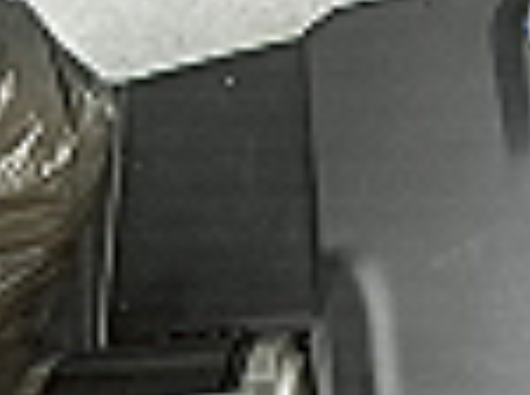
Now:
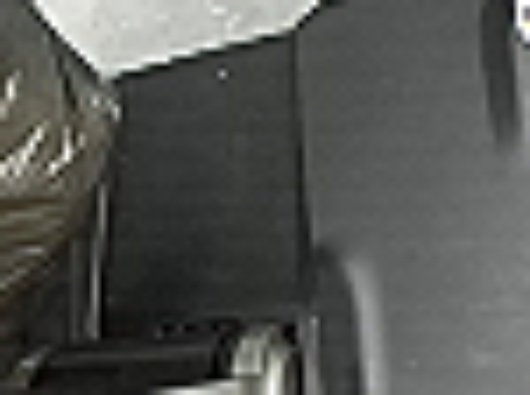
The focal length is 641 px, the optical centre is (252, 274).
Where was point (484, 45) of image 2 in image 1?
[497, 52]
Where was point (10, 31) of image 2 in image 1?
[4, 34]
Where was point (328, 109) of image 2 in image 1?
[333, 114]
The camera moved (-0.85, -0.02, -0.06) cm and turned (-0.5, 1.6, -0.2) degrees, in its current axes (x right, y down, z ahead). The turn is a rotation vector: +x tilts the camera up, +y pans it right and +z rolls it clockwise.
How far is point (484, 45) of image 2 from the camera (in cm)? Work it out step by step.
In image 1: (497, 52)
Lens distortion: small
Without the rotation = (497, 52) rotated by (0.5, -1.6, 0.2) degrees = (478, 49)
Disparity in x = 478 - 484 = -6 px, too small to triangulate
Depth: about 41.4 cm
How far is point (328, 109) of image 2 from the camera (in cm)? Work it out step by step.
In image 1: (333, 114)
Lens distortion: small
Without the rotation = (333, 114) rotated by (0.5, -1.6, 0.2) degrees = (316, 109)
Disparity in x = 316 - 328 = -12 px
Pixels from centre = 316 - 252 = 64 px
Depth = (focal length * move right - pixels from centre * move ahead) / disparity = (641 * (-0.85) - 64 * (-0.06)) / (-12) = (-544.85 - (-3.84)) / (-12) = -541.01 / (-12) = 45.1 cm
